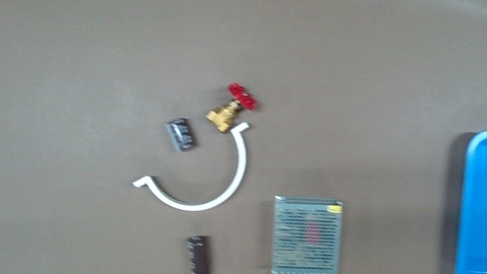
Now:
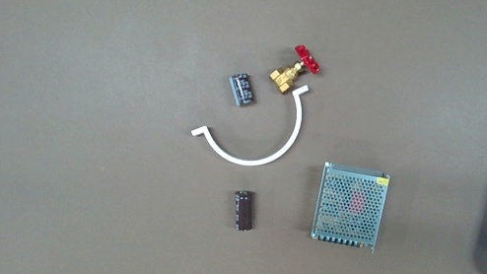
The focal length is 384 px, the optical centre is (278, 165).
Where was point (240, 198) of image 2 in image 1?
[193, 245]
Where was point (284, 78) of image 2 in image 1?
[222, 118]
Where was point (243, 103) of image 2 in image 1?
[183, 148]
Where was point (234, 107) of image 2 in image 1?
[175, 153]
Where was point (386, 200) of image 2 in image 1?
[343, 227]
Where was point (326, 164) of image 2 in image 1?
[277, 198]
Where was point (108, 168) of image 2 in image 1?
[53, 230]
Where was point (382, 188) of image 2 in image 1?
[336, 216]
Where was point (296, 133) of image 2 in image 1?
[242, 171]
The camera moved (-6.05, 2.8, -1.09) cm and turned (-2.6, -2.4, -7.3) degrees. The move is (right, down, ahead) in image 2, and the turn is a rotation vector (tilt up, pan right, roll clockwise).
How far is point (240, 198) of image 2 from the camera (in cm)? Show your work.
In image 1: (193, 245)
Lens distortion: small
Without the rotation = (193, 245) rotated by (2.6, 2.4, 7.3) degrees = (202, 216)
Shift in x = 202 − 240 = -38 px
Pixels from centre = 202 − 278 = -76 px
Depth = (focal length × move right − pixels from centre × move ahead) ÷ shift = (384 × (-6.05) − (-76) × (-1.09)) ÷ (-38) = (-2323.2 − 82.84) ÷ (-38) = -2406.04 ÷ (-38) = 63.3 cm
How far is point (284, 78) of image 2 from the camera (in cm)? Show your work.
In image 1: (222, 118)
Lens distortion: small
Without the rotation = (222, 118) rotated by (2.6, 2.4, 7.3) degrees = (245, 95)
Shift in x = 245 − 284 = -39 px
Pixels from centre = 245 − 278 = -33 px
Depth = (focal length × move right − pixels from centre × move ahead) ÷ shift = (384 × (-6.05) − (-33) × (-1.09)) ÷ (-39) = (-2323.2 − 35.97) ÷ (-39) = -2359.17 ÷ (-39) = 60.5 cm
